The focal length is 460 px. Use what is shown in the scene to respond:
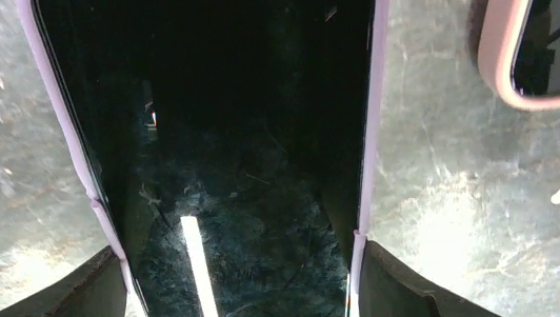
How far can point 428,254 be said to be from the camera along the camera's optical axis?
165 mm

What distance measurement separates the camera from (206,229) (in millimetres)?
130

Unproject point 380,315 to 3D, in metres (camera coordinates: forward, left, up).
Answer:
(0.116, -0.026, -0.041)

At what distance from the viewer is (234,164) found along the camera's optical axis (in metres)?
0.119

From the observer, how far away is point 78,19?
95 millimetres

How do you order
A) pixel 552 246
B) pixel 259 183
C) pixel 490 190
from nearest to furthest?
1. pixel 259 183
2. pixel 490 190
3. pixel 552 246

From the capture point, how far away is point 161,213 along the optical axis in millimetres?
126

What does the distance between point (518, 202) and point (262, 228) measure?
8.7 cm

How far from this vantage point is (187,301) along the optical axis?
0.480 ft

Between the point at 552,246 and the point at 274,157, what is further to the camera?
the point at 552,246

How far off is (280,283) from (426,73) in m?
0.076

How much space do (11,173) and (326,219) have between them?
9.1 cm

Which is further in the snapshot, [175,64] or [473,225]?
[473,225]

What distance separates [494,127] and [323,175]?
53 millimetres

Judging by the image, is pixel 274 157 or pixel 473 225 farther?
pixel 473 225

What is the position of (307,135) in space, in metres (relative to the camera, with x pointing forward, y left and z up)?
(0.116, -0.007, 0.006)

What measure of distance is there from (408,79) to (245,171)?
49mm

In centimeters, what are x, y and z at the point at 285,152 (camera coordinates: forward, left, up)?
(11.8, -0.1, 0.1)

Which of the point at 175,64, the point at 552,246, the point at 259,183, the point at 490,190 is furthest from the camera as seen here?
the point at 552,246

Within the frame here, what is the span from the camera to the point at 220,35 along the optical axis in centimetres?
10.1

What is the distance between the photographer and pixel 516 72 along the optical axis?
11.1 cm

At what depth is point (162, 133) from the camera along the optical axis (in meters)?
0.112

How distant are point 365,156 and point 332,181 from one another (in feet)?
0.037
